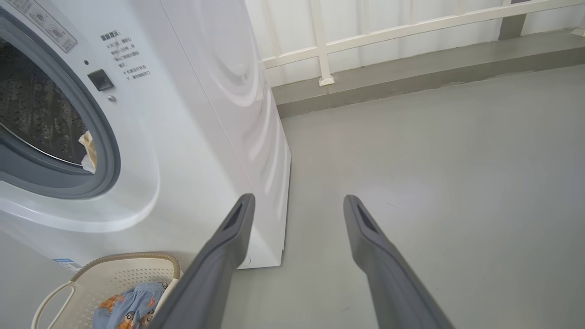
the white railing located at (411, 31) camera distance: 93.6 cm
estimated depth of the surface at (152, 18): 22.0 cm
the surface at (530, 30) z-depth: 95.4 cm
